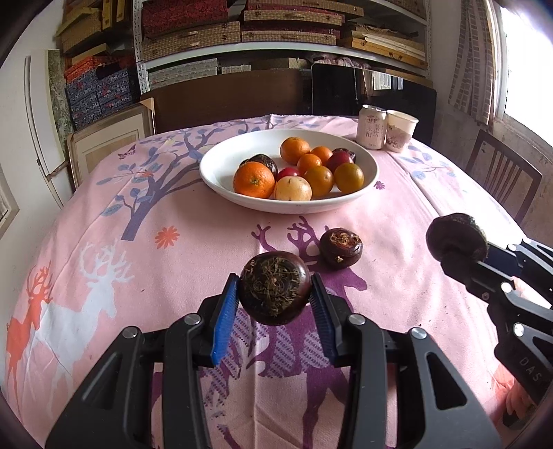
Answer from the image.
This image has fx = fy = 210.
Using a depth slice that isolates whichever of the dark brown fruit @ (275, 279) and the paper cup is nearer, would the slice contain the paper cup?
no

Suppose each object is pasted where the other one was. Is the paper cup now to the right or left of the dark brown fruit @ (275, 279)?
left

If this photo were rotated 90 degrees counterclockwise, would the dark brown fruit @ (275, 279) end up below or above the paper cup?
below

If the paper cup and the dark brown fruit @ (275, 279) were towed in a line straight toward the camera, would the paper cup be in front?
no

Which of the paper cup or the dark brown fruit @ (275, 279) survives longer if the picture is cropped upward from its bottom?
the paper cup

